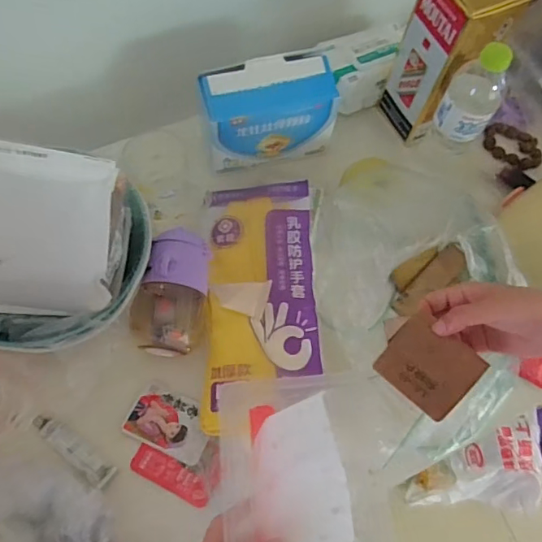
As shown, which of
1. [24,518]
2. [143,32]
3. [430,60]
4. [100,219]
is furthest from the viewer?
[143,32]

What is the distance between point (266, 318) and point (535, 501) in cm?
93.7

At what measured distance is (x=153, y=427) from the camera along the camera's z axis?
0.588 m

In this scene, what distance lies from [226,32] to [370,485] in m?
0.671

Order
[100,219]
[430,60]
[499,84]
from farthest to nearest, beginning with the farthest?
1. [430,60]
2. [499,84]
3. [100,219]

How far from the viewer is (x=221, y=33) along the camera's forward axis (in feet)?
2.594

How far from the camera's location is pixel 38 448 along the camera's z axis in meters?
0.576

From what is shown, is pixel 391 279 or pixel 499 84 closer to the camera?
pixel 499 84

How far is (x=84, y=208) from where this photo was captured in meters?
0.432

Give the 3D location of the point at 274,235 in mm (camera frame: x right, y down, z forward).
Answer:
(4, -45, 651)

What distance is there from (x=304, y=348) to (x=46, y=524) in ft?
1.051

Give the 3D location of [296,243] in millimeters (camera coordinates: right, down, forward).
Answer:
(32, -35, 646)

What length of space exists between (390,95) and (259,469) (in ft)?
1.843

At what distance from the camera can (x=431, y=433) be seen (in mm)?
578

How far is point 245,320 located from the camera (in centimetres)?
61.6

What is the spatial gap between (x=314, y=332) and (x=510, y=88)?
52.6 cm

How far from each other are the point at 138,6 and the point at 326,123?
0.325 meters

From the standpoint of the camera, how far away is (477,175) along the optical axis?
0.740 m

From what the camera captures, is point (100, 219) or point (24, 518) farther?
point (24, 518)

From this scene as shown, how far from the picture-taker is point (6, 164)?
0.396 metres

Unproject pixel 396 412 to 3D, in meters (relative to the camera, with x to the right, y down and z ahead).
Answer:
(0.146, 0.165, 0.591)

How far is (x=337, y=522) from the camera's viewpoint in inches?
14.93

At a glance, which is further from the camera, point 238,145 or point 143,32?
point 143,32
